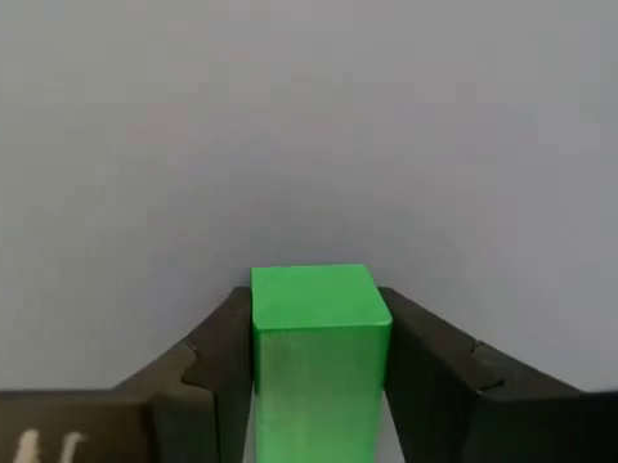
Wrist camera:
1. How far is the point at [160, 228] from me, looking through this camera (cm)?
10.5 centimeters.
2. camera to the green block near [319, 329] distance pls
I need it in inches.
3.5 inches.
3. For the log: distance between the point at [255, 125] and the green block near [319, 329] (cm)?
5.6 centimeters.
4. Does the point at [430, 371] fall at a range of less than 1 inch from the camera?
No.
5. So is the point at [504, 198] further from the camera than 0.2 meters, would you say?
No.
